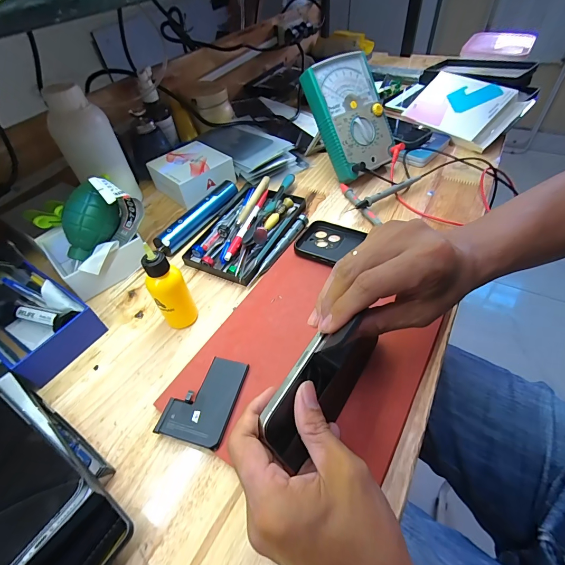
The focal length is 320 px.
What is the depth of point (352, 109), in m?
0.46
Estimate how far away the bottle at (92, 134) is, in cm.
44.6
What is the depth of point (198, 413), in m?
0.28
